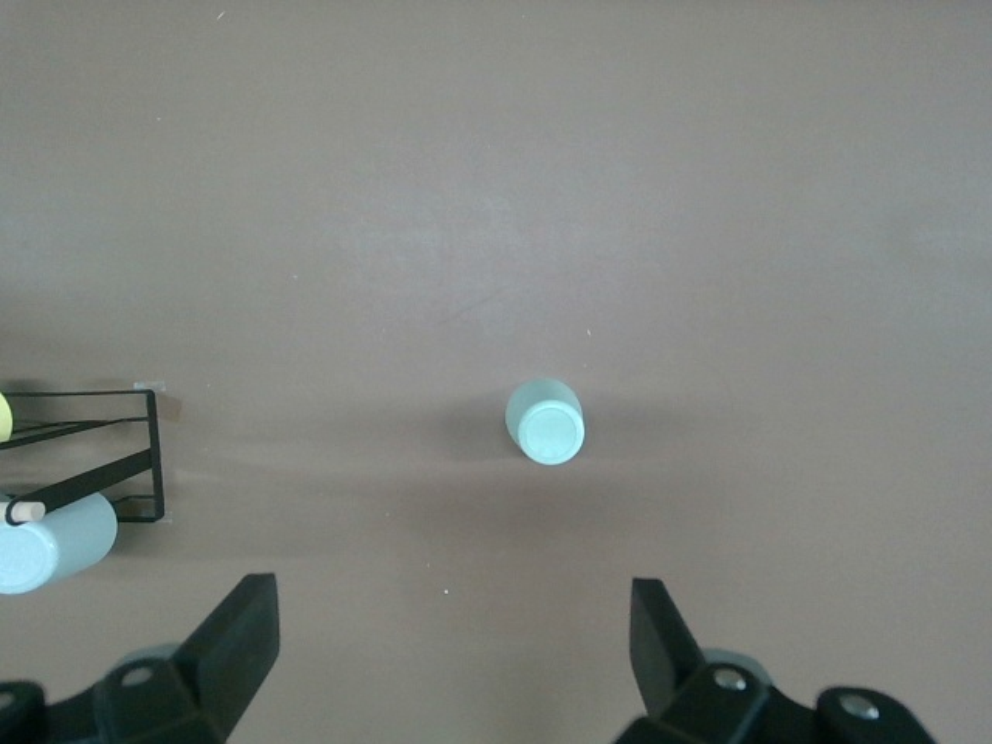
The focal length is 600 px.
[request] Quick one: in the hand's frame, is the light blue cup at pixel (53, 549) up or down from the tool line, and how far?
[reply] down by 10.2 centimetres
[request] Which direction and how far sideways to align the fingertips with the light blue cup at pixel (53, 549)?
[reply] left by 31.8 centimetres
